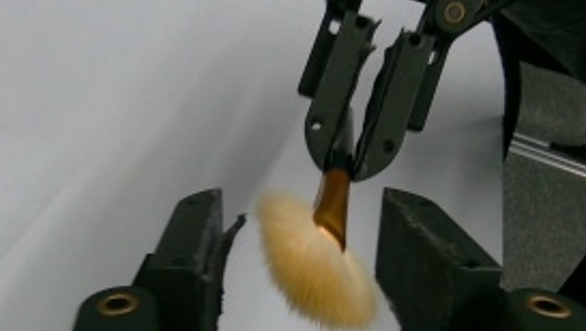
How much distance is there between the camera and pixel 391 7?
1.471 feet

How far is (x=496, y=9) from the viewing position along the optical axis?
0.416ft

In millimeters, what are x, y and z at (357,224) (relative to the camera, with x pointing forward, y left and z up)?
(280, -38, -36)

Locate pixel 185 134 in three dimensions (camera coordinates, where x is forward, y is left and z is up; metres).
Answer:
(0.301, 0.070, 0.020)

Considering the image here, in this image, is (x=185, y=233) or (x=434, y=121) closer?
(x=185, y=233)

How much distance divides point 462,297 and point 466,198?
0.829 feet

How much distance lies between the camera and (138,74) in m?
0.331

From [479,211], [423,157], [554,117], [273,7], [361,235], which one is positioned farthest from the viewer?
[554,117]

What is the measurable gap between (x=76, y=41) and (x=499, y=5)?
1.008ft

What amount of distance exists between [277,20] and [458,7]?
0.298m

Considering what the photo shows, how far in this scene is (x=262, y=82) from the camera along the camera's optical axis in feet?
1.144

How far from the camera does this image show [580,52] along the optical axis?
25.9cm

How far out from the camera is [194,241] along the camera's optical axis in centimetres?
7.8

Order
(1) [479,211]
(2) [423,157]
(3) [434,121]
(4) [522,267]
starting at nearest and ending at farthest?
(1) [479,211] → (2) [423,157] → (3) [434,121] → (4) [522,267]

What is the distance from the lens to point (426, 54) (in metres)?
0.120

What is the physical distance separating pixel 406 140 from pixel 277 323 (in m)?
0.168

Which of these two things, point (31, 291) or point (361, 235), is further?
point (361, 235)

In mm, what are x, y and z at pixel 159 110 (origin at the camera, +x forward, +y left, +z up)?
(311, 90, 37)

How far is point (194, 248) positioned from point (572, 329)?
0.056m

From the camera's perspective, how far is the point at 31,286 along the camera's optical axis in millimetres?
218

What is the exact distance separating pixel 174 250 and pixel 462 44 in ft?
1.346

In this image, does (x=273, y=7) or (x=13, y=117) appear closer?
(x=13, y=117)

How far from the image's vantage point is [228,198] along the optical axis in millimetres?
275
